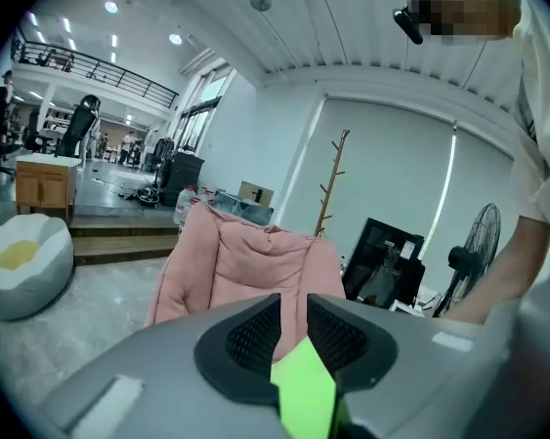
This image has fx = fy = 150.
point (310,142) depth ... 6 feet.
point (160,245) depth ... 4 feet.
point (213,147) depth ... 8 feet.
